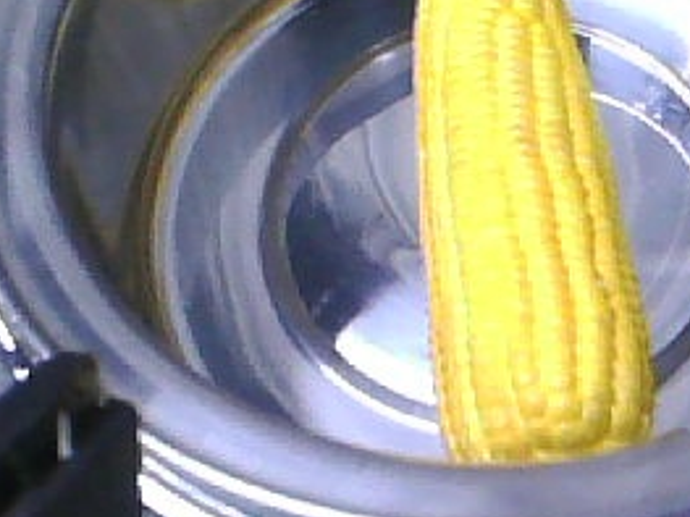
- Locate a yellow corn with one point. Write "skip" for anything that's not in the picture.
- (518, 195)
